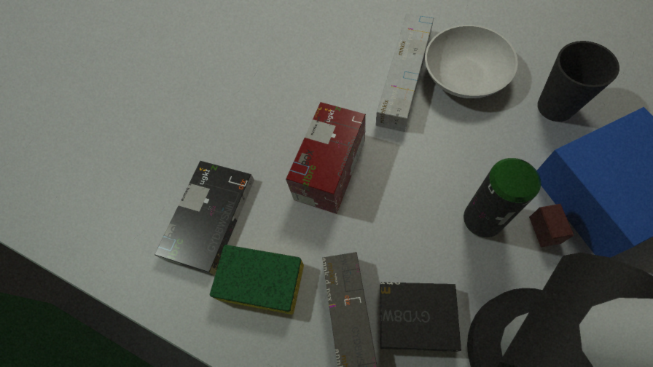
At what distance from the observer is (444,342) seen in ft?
1.583

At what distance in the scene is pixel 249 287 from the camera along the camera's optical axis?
51.8cm

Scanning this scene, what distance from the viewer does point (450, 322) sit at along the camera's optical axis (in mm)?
491

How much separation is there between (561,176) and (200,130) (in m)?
0.520

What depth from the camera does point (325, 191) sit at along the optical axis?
0.522 metres

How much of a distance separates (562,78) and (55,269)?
2.409 feet

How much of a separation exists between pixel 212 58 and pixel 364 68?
0.859 feet

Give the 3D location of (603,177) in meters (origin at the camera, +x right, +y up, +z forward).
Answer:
(0.333, 0.007, 0.501)

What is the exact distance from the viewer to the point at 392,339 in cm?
48.8

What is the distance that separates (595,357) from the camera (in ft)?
0.993

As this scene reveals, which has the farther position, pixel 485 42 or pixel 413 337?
pixel 485 42

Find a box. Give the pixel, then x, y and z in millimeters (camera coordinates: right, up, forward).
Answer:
(404, 73), at (117, 167, 631)

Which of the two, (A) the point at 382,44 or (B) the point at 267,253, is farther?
(A) the point at 382,44

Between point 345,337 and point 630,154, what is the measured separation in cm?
41.2

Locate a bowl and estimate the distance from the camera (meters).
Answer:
(471, 61), 0.672 meters

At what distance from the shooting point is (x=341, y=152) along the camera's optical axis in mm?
543

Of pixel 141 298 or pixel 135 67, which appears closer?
pixel 141 298

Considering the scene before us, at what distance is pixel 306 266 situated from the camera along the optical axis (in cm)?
55.8

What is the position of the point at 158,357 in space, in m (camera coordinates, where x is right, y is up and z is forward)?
(-0.527, -0.545, 1.308)
